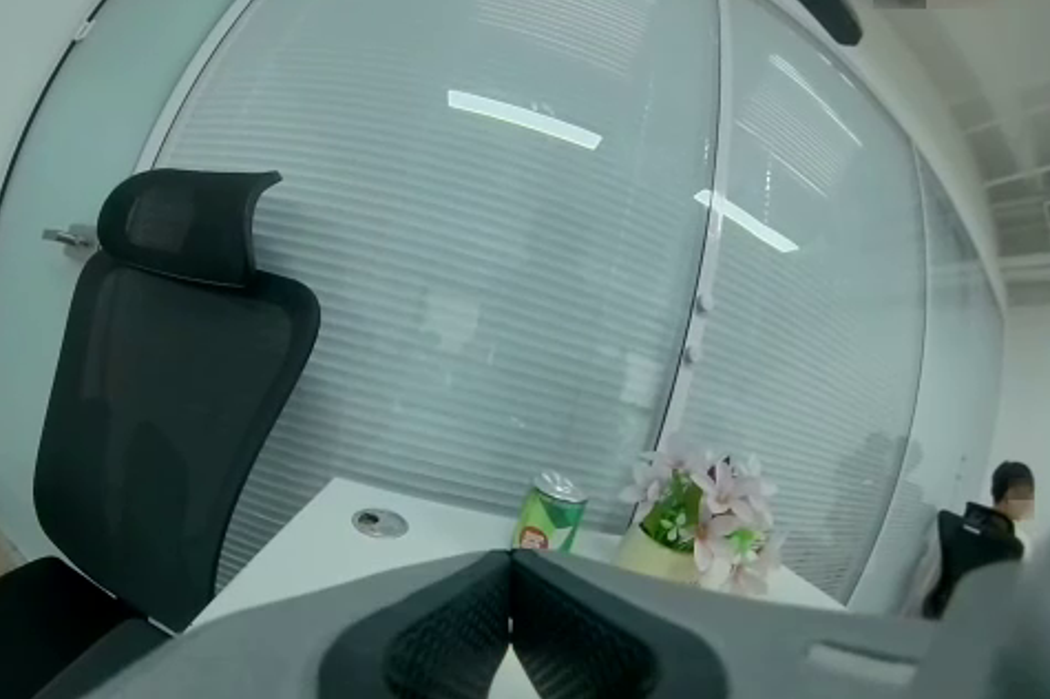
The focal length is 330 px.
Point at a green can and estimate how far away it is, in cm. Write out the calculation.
Position in the image: (553, 505)
Opposite edges: (522, 505), (577, 523)
Size in pixels = sqrt((577 - 522)^2 + (523 - 505)^2) = 58 px
True size ≈ 5.9 cm
Depth = focal length * true size / size in pixels = 330 * 5.9 / 58 = 33.6 cm
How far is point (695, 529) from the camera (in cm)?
28.9
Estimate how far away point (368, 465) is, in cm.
50.7
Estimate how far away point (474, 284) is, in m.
0.500
